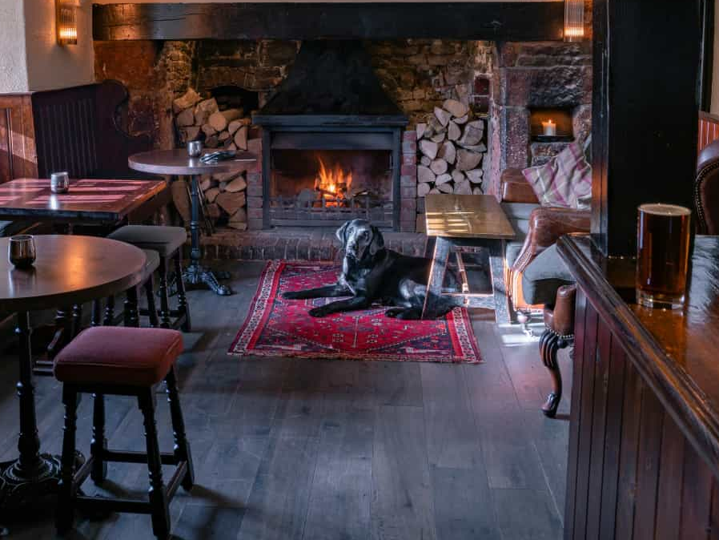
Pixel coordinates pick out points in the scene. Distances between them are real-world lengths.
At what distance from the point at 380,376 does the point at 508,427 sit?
2.34ft

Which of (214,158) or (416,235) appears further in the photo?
(416,235)

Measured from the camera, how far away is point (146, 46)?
5948mm

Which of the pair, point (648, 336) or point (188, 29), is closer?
point (648, 336)

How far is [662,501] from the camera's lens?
1425 millimetres

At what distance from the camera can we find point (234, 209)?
6270 mm

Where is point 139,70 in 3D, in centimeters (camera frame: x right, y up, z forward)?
(-146, 133, 594)

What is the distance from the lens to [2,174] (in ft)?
16.7

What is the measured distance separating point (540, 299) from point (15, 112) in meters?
3.21

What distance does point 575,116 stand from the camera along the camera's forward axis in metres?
5.64

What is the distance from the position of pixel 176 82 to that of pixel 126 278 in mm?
3798

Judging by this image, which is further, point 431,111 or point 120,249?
point 431,111

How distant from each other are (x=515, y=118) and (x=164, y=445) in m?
3.28

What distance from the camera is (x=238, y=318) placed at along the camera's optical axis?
4.72m

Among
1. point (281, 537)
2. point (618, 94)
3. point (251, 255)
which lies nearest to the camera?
point (618, 94)

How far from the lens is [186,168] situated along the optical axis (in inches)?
185

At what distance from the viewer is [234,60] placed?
21.0ft

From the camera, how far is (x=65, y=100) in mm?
5430

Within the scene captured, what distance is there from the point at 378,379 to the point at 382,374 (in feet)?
0.20

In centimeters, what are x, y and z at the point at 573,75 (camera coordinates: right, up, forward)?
(133, 120, 552)

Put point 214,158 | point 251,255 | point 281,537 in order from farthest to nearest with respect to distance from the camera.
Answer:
point 251,255
point 214,158
point 281,537

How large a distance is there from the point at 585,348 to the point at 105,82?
4.71 m

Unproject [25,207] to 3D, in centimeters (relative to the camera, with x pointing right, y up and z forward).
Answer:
(-148, 27, 395)
